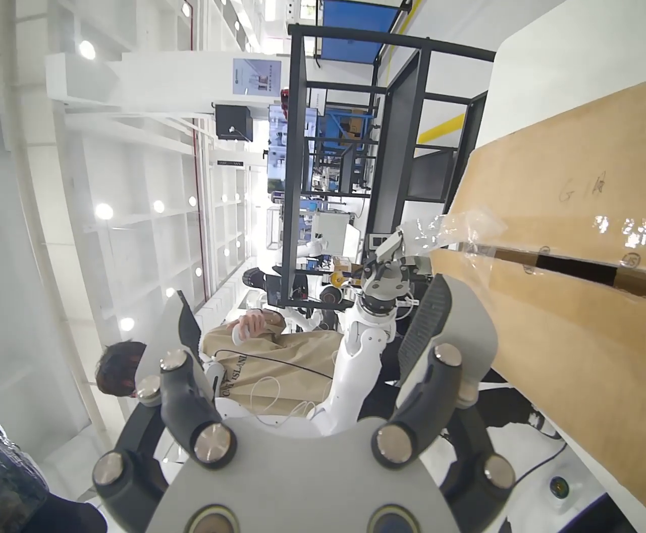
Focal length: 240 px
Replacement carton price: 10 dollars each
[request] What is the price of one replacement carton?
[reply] 10 dollars
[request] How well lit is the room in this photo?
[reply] It is brightly lit, with several round lights glowing on the ceiling.
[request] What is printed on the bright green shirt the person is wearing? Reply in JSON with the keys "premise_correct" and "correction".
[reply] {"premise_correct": false, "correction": "The person's shirt is tan, not bright green."}
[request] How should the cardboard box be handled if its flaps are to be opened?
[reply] Hold the box steady and lift the flaps gently so the cardboard doesn't tear.
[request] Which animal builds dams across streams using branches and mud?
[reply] The beaver
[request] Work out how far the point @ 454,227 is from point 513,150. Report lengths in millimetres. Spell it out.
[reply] One hundred millimetres.
